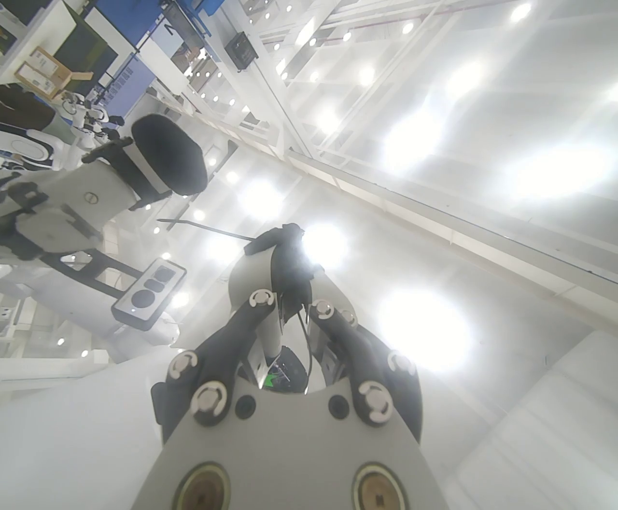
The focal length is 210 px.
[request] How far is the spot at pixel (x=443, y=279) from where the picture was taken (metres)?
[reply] ~3.26 metres
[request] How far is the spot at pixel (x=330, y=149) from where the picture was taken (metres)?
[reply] ~5.08 metres
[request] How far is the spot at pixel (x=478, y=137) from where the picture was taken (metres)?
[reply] ~3.09 metres
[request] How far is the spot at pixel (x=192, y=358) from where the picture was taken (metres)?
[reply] ~0.07 metres
